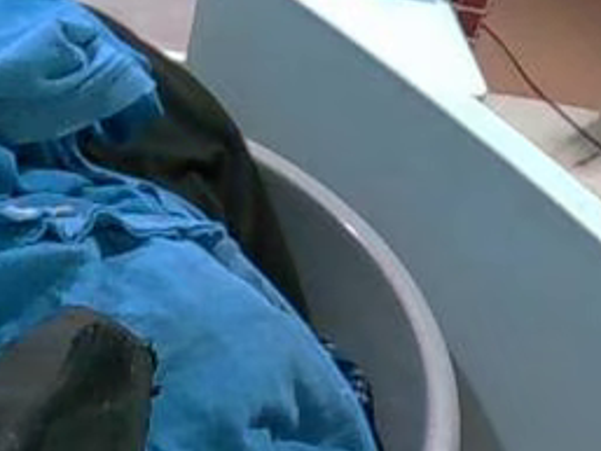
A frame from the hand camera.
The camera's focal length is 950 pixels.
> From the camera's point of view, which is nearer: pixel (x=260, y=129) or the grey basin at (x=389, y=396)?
The grey basin at (x=389, y=396)
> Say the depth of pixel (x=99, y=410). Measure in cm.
About 8.7 centimetres
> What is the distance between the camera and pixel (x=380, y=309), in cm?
About 42.7 centimetres
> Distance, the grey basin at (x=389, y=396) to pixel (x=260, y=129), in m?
About 0.182 metres
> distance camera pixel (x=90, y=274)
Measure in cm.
About 28.7 centimetres
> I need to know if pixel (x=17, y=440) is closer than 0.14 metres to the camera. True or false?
True
